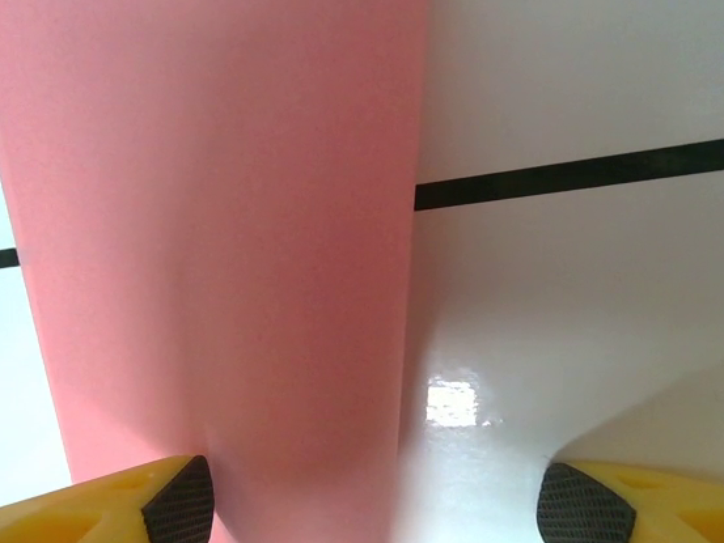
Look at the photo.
Is pixel (381, 327) at less than 7.1 inches from the camera?
Answer:
Yes
If you measured straight from pixel (689, 423) to pixel (381, 327) with a ruler, what would you get?
Answer:
1.9 inches
How far does pixel (401, 87) lie from the point of view of this shot?
Answer:
2.8 inches
